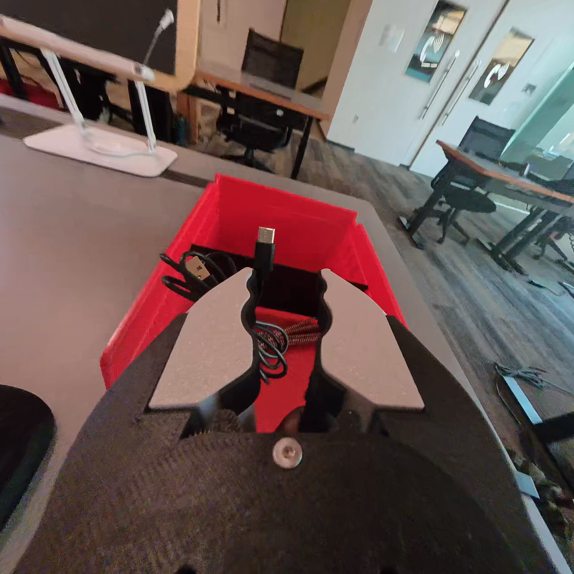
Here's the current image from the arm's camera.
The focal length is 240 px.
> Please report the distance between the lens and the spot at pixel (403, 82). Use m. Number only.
3.67
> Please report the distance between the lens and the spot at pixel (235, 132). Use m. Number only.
1.59
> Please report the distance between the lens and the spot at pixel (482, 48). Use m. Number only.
3.40
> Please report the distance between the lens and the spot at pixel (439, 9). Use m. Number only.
3.17
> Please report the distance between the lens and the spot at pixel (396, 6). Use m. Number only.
3.16
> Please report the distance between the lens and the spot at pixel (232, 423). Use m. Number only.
0.06
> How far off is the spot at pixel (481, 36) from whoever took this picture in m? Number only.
3.33
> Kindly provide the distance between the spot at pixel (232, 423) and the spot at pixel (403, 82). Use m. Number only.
5.12
